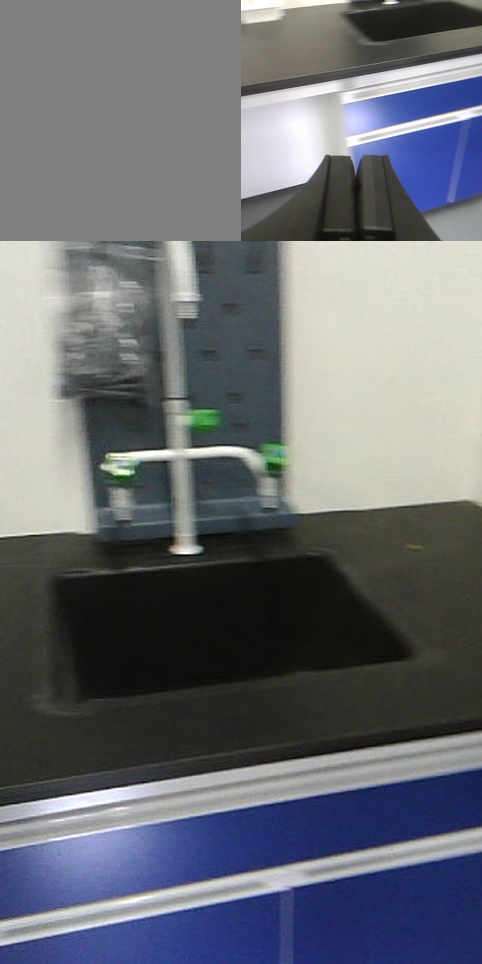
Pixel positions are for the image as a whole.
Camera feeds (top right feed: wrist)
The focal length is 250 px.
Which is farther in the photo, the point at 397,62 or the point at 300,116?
the point at 300,116

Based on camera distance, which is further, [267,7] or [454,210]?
[454,210]

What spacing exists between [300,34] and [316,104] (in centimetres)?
34.6

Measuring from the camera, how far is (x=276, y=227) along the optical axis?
2.79 inches

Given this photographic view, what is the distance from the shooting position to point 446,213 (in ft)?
4.055

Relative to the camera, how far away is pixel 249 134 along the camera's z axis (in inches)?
42.03

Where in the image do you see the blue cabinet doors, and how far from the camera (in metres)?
(444,130), 0.773 metres

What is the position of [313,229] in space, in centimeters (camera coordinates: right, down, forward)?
(-1.3, 3.1, 7.1)

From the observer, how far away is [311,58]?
2.025 ft

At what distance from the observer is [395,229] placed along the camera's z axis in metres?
0.075

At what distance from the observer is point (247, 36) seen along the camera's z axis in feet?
2.589

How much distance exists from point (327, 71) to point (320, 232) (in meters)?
0.497

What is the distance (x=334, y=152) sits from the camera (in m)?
1.183

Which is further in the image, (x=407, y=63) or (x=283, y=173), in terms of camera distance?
(x=283, y=173)

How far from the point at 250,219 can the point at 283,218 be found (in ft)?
4.528

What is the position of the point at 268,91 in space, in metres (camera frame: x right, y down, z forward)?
(-0.202, -0.063, 0.539)

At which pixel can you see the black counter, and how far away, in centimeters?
(279, 55), 64.4 centimeters

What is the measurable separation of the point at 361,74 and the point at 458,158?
0.517 metres

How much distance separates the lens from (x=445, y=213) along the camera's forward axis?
48.66 inches
